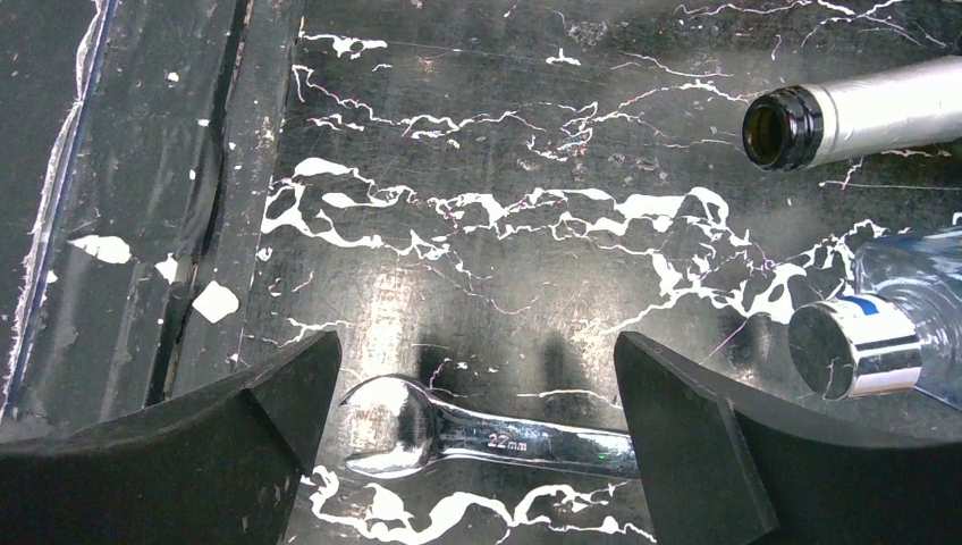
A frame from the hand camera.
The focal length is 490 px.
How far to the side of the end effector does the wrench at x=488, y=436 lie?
0.2 inches to the right

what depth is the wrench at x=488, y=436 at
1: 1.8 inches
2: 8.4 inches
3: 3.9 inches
2: 8.4 inches

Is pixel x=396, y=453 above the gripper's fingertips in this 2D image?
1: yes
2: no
2: no

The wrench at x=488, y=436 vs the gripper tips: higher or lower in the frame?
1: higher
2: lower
2: lower

